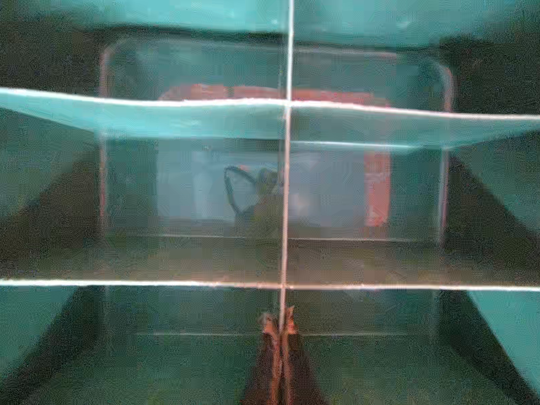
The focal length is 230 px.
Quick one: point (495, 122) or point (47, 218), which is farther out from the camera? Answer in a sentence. Point (47, 218) is further.
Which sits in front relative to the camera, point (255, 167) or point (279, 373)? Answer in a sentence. Point (279, 373) is nearer the lens.
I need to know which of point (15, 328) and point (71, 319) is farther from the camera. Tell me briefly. point (71, 319)
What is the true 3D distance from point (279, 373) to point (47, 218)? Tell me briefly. Somewhere around 0.156 meters.
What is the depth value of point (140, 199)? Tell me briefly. Estimated at 0.176 meters.
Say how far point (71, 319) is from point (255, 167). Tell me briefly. roughly 0.155 meters
